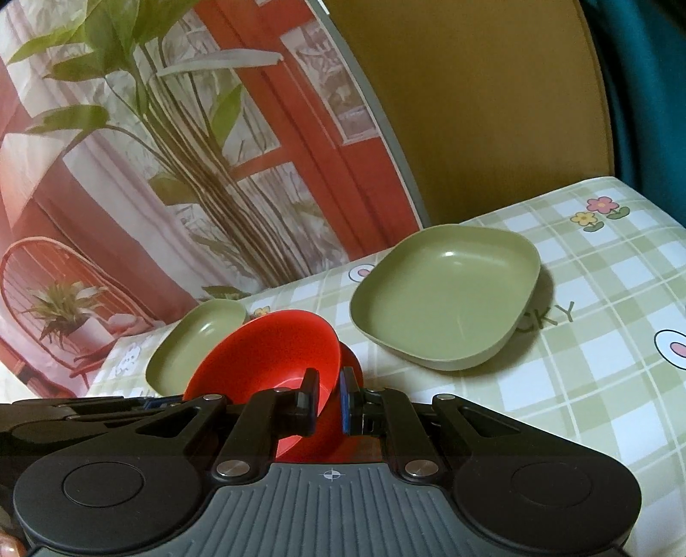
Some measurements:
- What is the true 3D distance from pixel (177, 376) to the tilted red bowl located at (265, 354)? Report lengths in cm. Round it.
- approx 22 cm
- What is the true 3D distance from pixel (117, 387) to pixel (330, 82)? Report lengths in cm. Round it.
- approx 54 cm
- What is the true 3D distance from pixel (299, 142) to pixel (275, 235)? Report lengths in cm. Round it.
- approx 14 cm
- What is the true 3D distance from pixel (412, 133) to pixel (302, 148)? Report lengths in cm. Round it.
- approx 13 cm
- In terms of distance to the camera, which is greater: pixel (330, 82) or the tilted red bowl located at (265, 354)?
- Pixel (330, 82) sits farther back.
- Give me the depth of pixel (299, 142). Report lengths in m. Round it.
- The camera is 0.33 m from pixel (299, 142).
